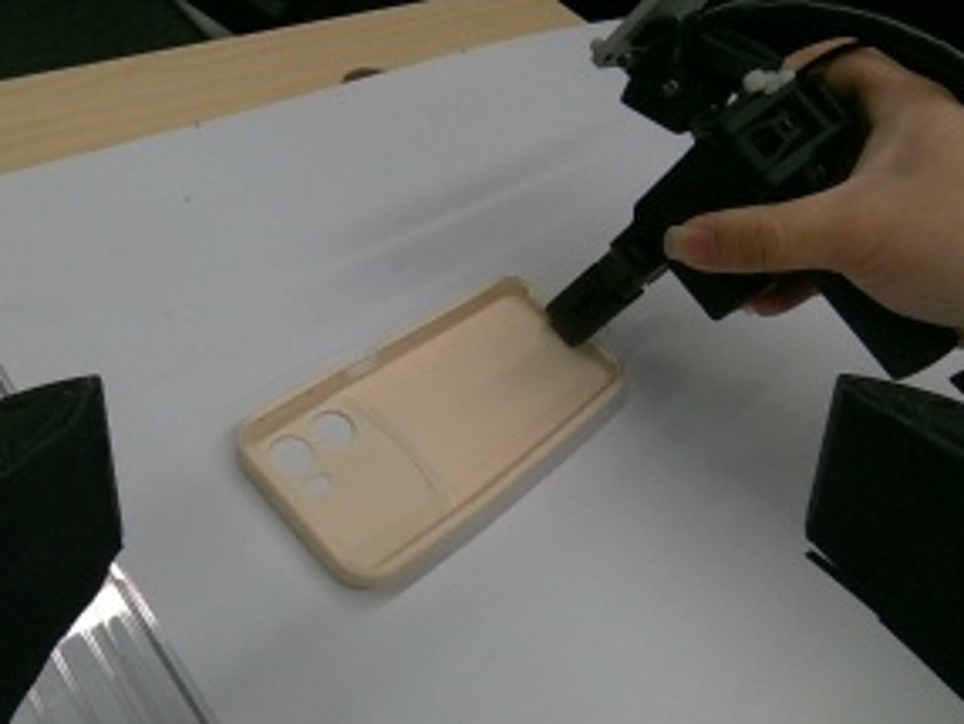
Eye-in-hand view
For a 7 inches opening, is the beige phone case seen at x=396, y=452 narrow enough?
yep

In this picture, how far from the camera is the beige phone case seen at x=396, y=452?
approximately 0.295 meters

